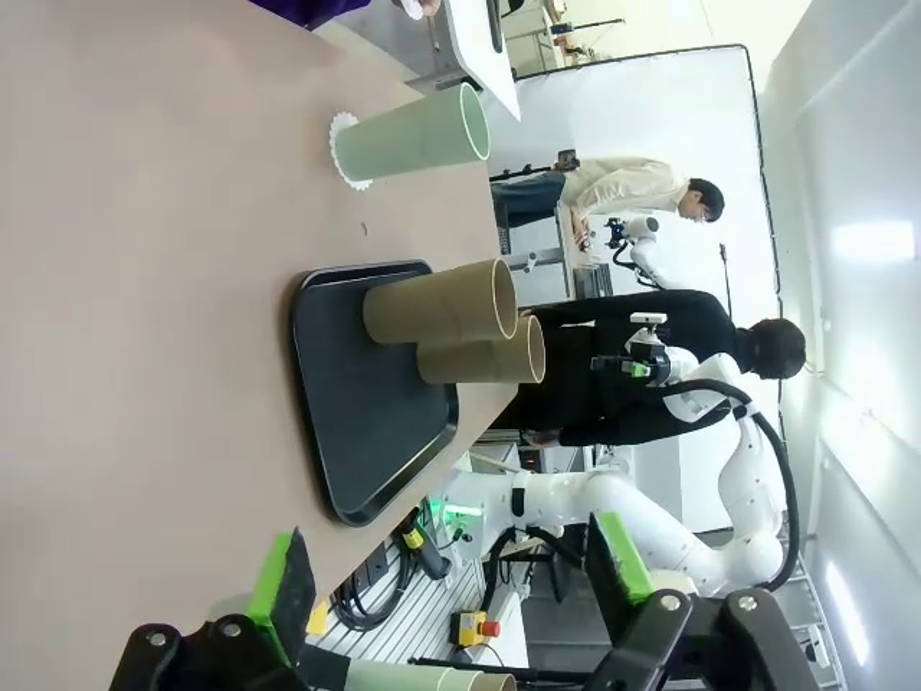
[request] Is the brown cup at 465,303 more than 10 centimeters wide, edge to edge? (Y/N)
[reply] N
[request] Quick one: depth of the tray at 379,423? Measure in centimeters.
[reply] 58.6 centimeters
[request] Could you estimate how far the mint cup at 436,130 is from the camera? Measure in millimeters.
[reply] 500 millimeters
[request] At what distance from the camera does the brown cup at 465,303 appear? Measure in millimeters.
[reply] 519 millimeters
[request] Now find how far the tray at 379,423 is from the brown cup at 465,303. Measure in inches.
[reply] 7.0 inches
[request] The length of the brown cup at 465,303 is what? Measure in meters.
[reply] 0.171 meters
